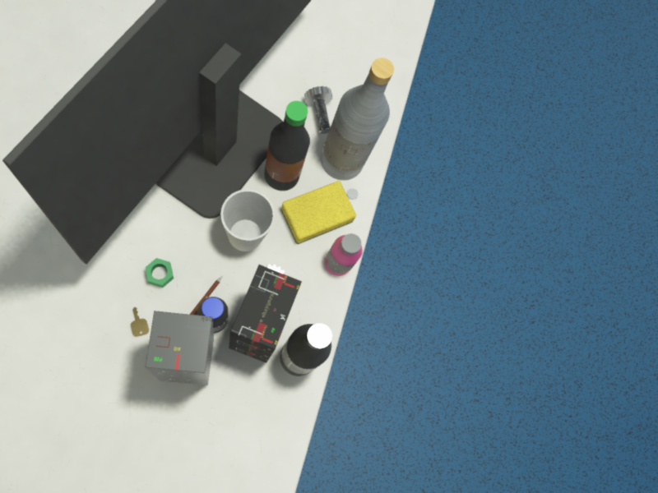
Query: From where this photo was taken, how far away is the bolt @ (319, 103)?
Result: Roughly 1131 mm.
Query: Could you estimate how far the surface at (215, 366) is from the camera?
Result: Roughly 1018 mm.
Query: distance the surface at (215, 366) and the bolt @ (319, 103)
Result: Roughly 470 mm.
Query: depth from camera for the surface at (384, 109)
Result: Roughly 942 mm.
